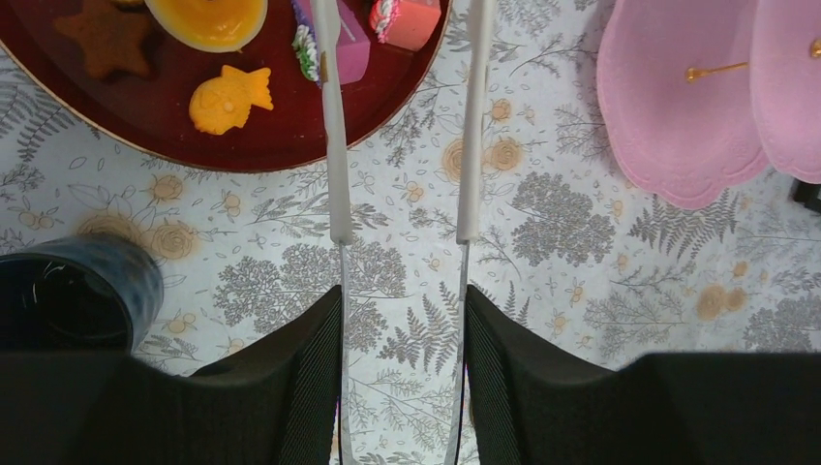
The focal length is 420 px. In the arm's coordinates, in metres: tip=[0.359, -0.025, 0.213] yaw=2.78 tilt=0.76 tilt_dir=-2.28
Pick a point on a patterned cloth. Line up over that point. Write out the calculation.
Patterned cloth: at (631, 276)
Spot straight below the gripper: (332, 219)
Offset right in the image ≈ 0.317 m
Offset up in the image ≈ -0.072 m
Image right, in the arm's axes = (cos(yaw), sin(yaw)) = (cos(2.78), sin(2.78)) = (-0.935, 0.354)
Image up, in the arm's axes = (-sin(yaw), cos(yaw)) = (-0.354, -0.935)
Move = offset right · image right + offset up · image up = 0.317 · (-0.935, 0.354) + (-0.072) · (-0.354, -0.935) = (-0.271, 0.180) m
New position = tip + move = (0.359, -0.025) + (-0.271, 0.180) = (0.088, 0.155) m
Distance to move = √((-0.271)² + 0.180²) = 0.325 m
Lined up before the move (within 0.02 m)? 0.325 ≥ 0.02, so no
